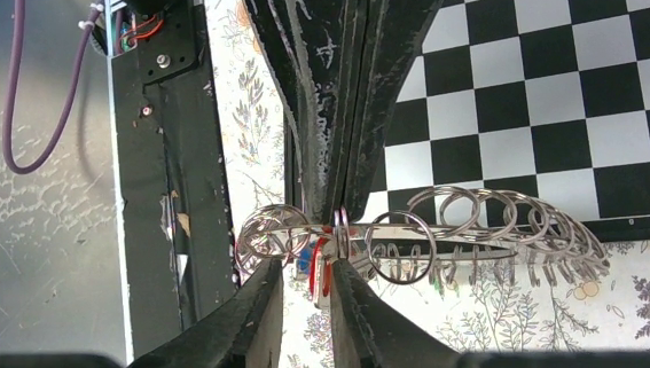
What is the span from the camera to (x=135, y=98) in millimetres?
524

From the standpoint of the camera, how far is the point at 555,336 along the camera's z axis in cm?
34.3

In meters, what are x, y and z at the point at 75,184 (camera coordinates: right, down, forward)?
(-0.272, 0.000, 0.529)

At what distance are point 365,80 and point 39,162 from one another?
0.484m

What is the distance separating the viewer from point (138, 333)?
460 millimetres

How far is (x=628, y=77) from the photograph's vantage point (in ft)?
1.134

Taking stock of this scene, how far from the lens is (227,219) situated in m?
0.454

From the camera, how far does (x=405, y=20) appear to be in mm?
111

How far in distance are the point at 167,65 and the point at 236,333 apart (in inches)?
18.63

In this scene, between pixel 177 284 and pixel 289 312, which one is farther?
pixel 177 284

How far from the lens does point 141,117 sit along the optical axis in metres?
0.515

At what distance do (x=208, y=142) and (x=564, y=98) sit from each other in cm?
30.9

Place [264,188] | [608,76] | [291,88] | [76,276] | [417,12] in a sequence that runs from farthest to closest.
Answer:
1. [76,276]
2. [264,188]
3. [608,76]
4. [291,88]
5. [417,12]

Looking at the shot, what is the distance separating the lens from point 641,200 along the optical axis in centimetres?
32.7

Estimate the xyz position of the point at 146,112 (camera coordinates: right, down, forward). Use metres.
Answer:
(-0.186, -0.074, 0.513)

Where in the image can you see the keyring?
[488,251]

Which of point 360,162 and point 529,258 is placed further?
point 529,258

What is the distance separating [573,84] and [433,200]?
0.126 meters
